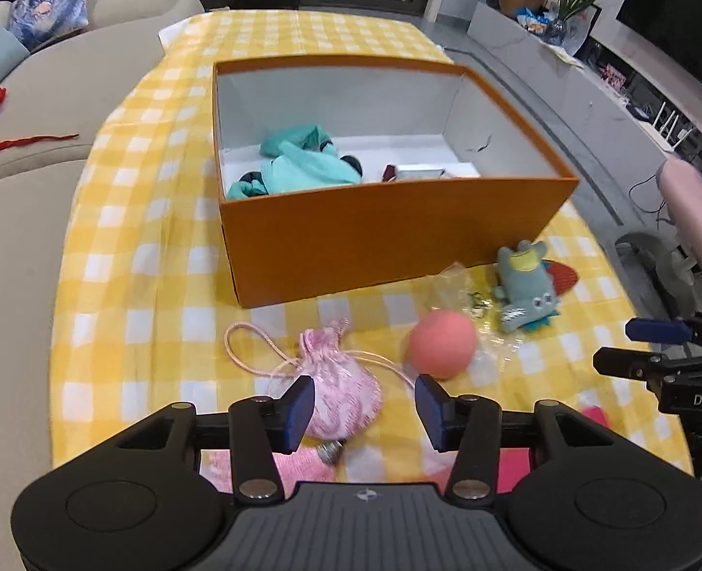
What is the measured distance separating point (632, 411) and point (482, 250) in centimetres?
23.9

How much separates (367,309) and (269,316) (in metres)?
0.08

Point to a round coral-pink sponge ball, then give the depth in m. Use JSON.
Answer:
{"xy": [441, 344], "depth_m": 0.247}

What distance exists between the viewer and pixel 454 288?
0.32m

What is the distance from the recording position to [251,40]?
22.18 inches

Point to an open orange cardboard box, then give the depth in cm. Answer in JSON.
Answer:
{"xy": [389, 235], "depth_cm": 25.5}

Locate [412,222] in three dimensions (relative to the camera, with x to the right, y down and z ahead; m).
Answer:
(0.043, -0.044, 0.250)

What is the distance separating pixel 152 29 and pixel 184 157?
65.8 cm

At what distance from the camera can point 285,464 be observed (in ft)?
0.72

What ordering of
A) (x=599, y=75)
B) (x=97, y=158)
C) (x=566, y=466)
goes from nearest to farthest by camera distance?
(x=566, y=466) < (x=97, y=158) < (x=599, y=75)

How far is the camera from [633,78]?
1210 mm

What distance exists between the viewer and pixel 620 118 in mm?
1183

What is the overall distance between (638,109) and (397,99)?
164.6 cm

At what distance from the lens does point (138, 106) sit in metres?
0.41

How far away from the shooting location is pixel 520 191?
25.5cm

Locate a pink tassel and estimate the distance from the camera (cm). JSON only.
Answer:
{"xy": [292, 463], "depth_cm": 22.0}

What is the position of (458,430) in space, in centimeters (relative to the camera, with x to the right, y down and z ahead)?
(3.1, 4.3, 9.8)

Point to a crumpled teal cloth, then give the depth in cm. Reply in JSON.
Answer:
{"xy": [306, 165], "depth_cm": 32.3}

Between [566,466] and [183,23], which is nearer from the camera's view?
[566,466]

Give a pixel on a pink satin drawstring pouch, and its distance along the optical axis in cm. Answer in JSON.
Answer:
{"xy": [340, 394], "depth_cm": 22.9}

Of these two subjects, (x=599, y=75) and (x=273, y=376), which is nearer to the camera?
(x=273, y=376)

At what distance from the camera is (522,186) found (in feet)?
0.82
